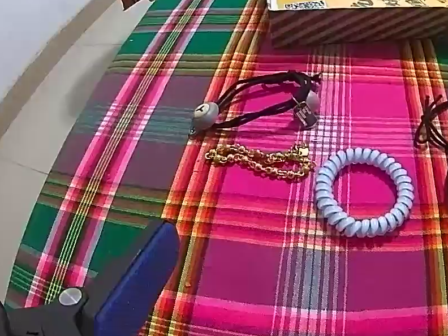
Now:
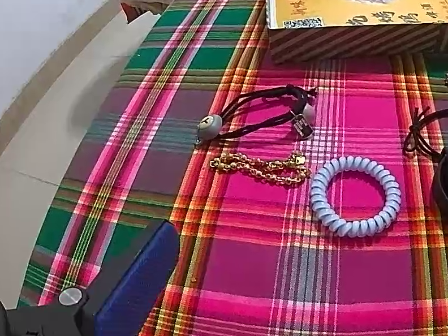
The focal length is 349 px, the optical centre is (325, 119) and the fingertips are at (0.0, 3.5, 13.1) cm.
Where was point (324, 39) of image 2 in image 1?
[327, 22]
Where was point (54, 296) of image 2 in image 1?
[39, 299]
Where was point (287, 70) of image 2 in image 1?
[288, 55]
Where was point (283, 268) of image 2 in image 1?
[285, 272]
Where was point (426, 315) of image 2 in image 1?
[441, 322]
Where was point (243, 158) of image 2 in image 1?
[242, 150]
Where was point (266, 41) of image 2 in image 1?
[266, 24]
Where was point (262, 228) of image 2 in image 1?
[262, 227]
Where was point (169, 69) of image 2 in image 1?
[163, 54]
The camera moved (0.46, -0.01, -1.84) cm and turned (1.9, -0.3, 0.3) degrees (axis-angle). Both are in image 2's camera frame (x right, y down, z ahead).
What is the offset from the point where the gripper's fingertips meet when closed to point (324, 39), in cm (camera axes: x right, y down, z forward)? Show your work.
In image 1: (327, 22)
Lens distortion: small
Corrected for the turn = (327, 22) rotated by (-1.9, 0.3, -0.3) degrees = (328, 34)
Disparity in y = 34 - 39 = -5 px, too small to triangulate
Depth by eye ≈ 28.2 cm
Right of the camera = (x - centre x) · depth / focal length = (324 - 325) · 28.2 / 349 = -0.1 cm
Down from the camera = (y - centre y) · depth / focal length = (39 - 119) · 28.2 / 349 = -6.5 cm
Offset = (right, down, depth) - fingertips = (-0.1, -6.5, 28.2) - (0.0, 3.5, 13.1) = (-0.1, -10.0, 15.1) cm
If I closed now, would that point be between the fingertips? no
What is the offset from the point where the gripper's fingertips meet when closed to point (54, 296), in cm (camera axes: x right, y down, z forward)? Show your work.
In image 1: (39, 299)
Lens distortion: too large to triangulate
Depth by eye ≈ 14.3 cm
Right of the camera ≈ -16.6 cm
Down from the camera ≈ 10.8 cm
Offset = (right, down, depth) - fingertips = (-16.6, 10.8, 14.3) - (0.0, 3.5, 13.1) = (-16.6, 7.3, 1.2) cm
If I closed now, would that point be between the fingertips? no
